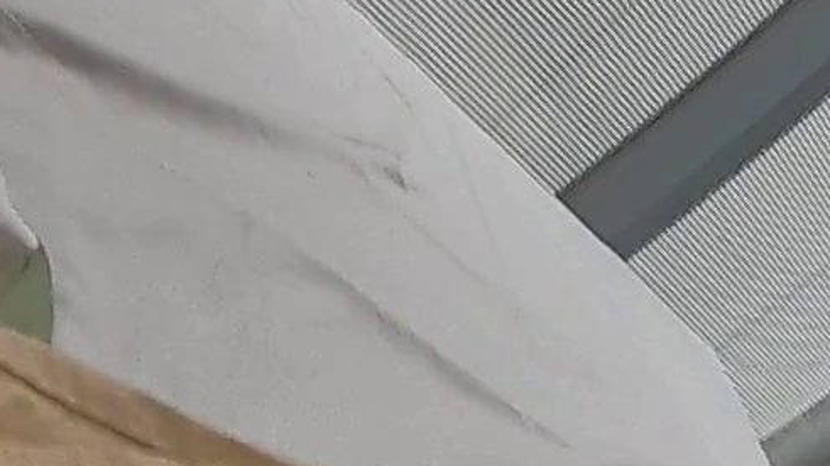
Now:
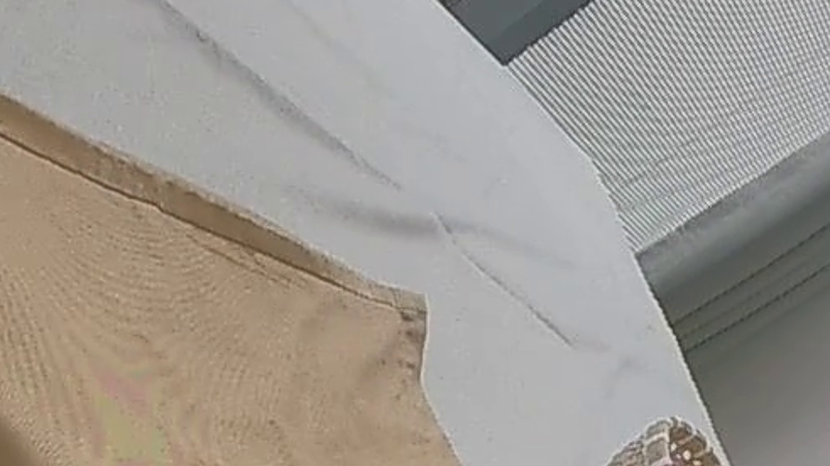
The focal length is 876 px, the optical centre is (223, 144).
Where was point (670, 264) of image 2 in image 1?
[795, 450]
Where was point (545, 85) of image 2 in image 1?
[666, 278]
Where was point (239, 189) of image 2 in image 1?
out of view
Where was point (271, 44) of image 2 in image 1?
[435, 304]
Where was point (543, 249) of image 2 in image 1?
out of view
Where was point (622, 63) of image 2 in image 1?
[743, 252]
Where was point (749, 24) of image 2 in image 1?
out of view
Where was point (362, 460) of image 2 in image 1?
out of view
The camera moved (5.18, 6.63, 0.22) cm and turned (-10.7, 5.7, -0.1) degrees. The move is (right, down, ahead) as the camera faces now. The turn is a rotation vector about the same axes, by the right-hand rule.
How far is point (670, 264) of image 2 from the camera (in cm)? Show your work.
In image 1: (795, 450)
Lens distortion: too large to triangulate
Depth ≈ 169.5 cm
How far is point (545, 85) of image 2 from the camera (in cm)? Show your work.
In image 1: (666, 278)
Lens distortion: too large to triangulate
Depth ≈ 150.2 cm
